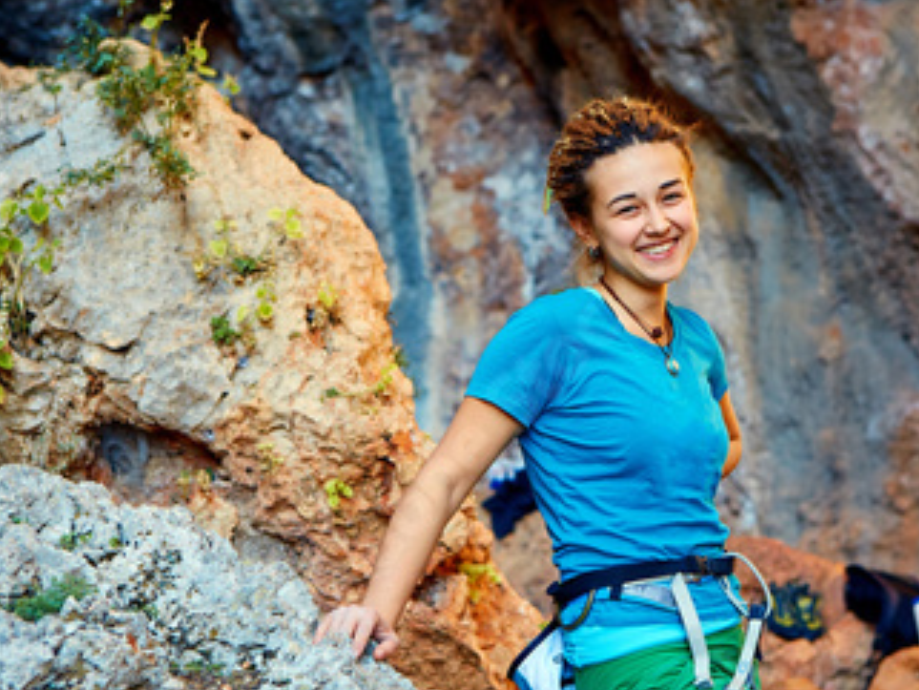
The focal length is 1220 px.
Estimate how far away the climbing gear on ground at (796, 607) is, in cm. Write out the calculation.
Opposite edges: (795, 581), (795, 640)
Physical size ≈ 27.5 cm
Apparent size = 640 - 581 = 59 px
Distance = focal length * physical size / apparent size = 1220 * 27.5 / 59 = 568.6 cm
